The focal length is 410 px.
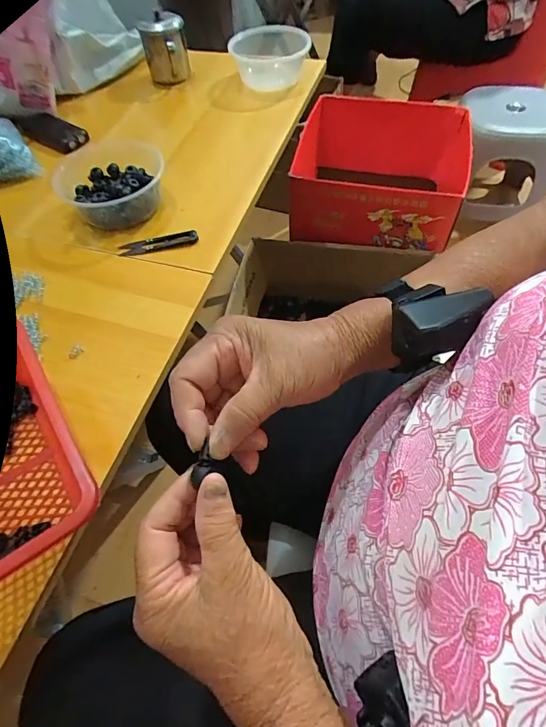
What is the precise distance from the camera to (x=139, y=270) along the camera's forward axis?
508mm

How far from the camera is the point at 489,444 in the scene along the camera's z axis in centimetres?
19.1

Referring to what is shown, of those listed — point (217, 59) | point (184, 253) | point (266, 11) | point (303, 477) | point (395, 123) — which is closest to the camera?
point (303, 477)

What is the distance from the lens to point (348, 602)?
0.26 meters

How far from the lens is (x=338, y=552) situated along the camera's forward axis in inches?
10.99

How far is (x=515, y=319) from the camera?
0.20m

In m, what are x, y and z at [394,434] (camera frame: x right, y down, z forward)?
(0.086, 0.051, 0.289)

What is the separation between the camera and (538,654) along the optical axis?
13.3cm

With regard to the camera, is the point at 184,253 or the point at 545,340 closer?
the point at 545,340

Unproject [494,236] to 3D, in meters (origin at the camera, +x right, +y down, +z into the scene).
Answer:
(0.163, -0.094, 0.298)

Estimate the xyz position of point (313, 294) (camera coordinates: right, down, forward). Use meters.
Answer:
(0.109, -0.183, 1.077)

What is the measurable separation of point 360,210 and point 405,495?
75.8 centimetres

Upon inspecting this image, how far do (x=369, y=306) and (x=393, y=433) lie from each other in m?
0.09

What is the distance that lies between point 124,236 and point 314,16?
2157 mm

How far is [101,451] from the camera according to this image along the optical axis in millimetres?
388

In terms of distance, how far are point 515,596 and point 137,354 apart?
387 mm

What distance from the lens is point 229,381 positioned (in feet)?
0.89

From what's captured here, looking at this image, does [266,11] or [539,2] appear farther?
[266,11]

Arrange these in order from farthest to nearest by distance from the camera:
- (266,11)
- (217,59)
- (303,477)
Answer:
(266,11) > (217,59) > (303,477)

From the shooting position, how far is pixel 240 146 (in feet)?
2.52

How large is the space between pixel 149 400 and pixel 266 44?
766 millimetres

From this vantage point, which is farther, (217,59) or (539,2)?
(539,2)

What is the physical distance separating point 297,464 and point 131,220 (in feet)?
1.23
